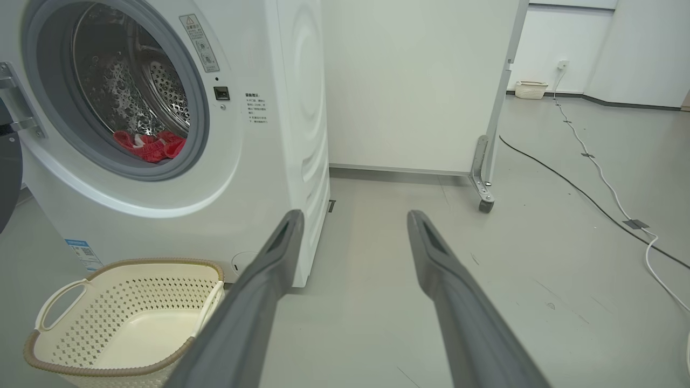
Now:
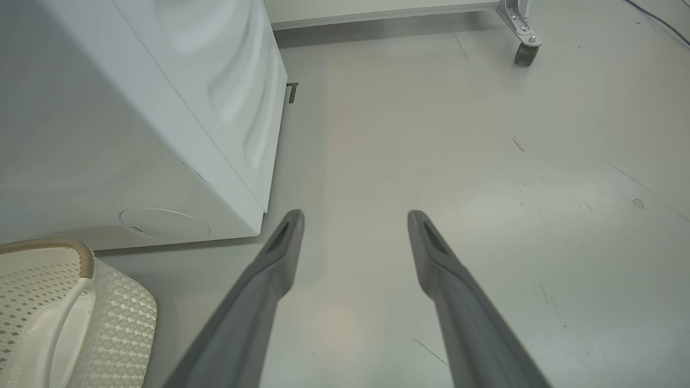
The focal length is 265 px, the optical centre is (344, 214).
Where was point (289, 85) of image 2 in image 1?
[330, 201]
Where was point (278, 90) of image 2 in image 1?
[325, 203]
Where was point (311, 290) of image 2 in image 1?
[334, 327]
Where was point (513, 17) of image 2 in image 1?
[478, 182]
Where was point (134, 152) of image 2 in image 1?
[274, 223]
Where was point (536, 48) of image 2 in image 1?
[491, 203]
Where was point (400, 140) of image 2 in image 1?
[401, 246]
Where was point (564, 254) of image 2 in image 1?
hidden
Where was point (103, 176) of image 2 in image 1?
[248, 231]
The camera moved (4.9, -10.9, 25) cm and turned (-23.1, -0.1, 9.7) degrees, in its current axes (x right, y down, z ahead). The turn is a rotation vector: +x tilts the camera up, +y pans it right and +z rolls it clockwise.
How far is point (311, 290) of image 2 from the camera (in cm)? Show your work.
In image 1: (334, 327)
Lens distortion: small
With the camera's turn undone = (334, 327) rotated by (23.1, 0.1, -9.7) degrees = (344, 214)
Parallax in y = 214 - 290 = -76 px
Pixels from centre = 214 - 214 = 0 px
Depth = (focal length * move down - pixels from centre * move ahead) / parallax = (265 * (-10.9) - 0 * 25) / (-76) = (-2888.5 - 0) / (-76) = -2888.5 / (-76) = 38.0 cm
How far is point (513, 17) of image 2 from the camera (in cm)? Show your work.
In image 1: (478, 182)
Lens distortion: too large to triangulate
Depth by eye ~ 62.0 cm
